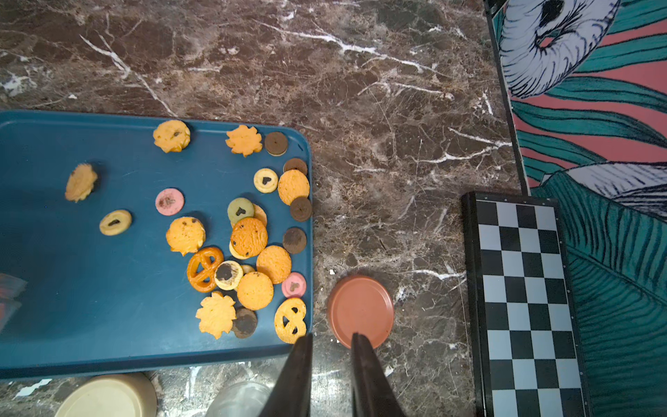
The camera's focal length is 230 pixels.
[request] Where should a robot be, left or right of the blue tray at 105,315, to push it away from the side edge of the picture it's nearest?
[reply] Left
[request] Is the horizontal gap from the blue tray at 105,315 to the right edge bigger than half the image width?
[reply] Yes
